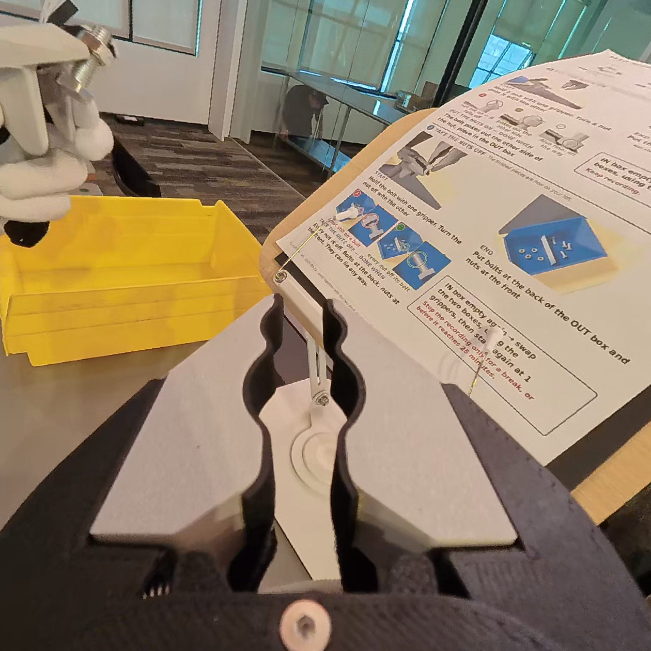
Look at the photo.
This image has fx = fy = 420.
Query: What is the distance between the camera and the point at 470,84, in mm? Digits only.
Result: 4732
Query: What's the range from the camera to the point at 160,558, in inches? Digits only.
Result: 2.3
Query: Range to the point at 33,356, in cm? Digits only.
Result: 41.0
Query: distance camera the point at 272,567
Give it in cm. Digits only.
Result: 33.4
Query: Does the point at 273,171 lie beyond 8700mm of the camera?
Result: nope
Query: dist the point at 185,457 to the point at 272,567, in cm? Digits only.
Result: 31.6
